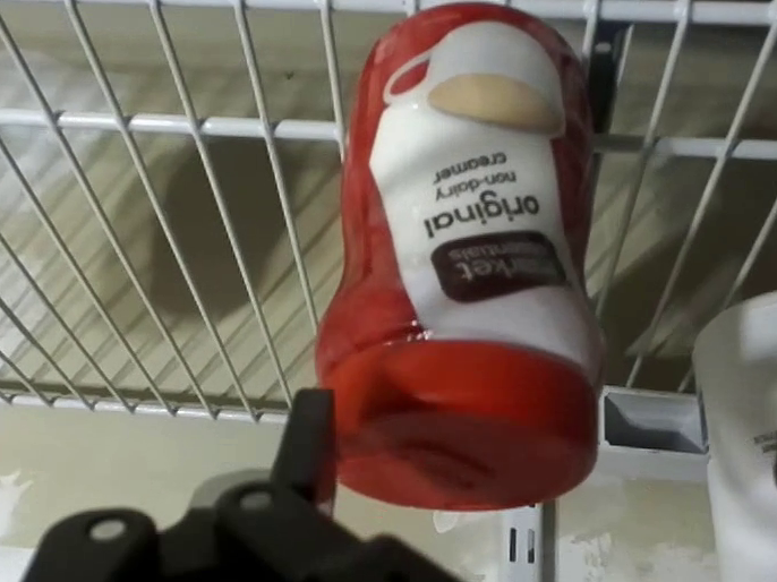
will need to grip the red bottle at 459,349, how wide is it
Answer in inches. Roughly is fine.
2in
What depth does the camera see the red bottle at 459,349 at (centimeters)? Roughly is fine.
17cm
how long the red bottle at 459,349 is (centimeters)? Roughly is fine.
13cm
